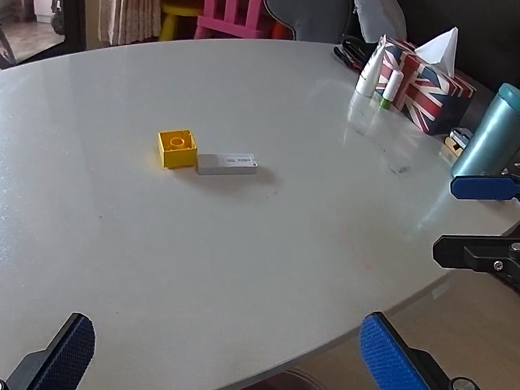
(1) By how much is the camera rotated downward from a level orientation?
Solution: roughly 44 degrees
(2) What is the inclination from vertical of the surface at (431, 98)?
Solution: roughly 2 degrees
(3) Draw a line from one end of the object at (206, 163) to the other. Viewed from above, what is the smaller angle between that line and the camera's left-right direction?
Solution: roughly 10 degrees
